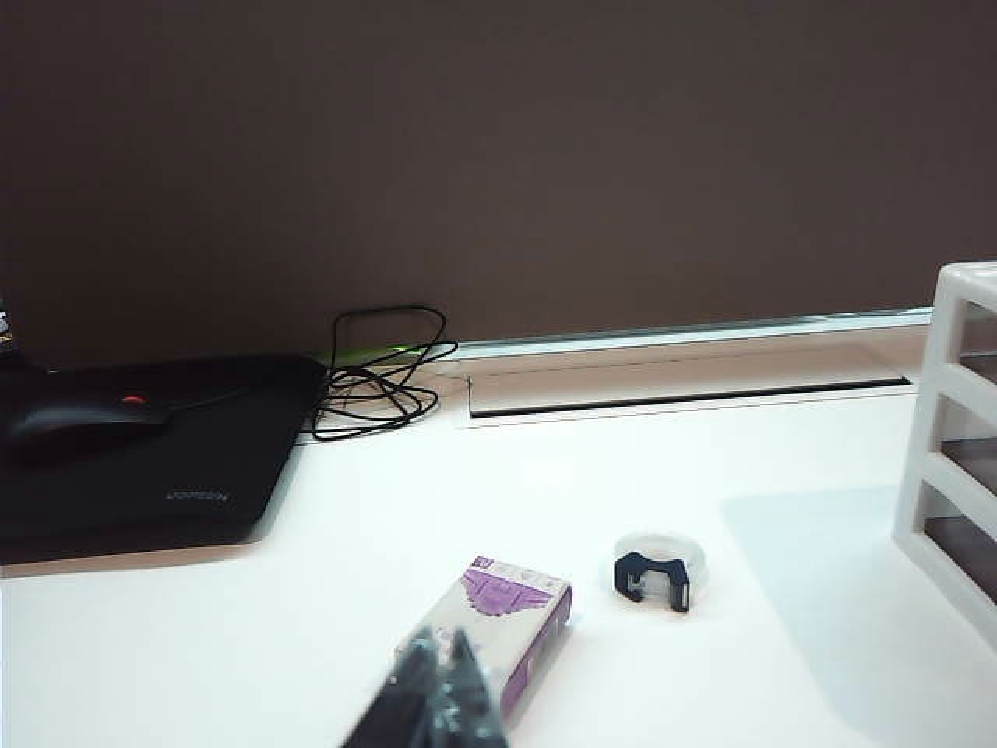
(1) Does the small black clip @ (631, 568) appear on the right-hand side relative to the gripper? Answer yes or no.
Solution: Yes
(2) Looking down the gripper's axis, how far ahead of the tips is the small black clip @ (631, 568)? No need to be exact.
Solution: 212 mm
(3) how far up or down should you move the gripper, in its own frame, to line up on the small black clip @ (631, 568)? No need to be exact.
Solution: Down 189 mm
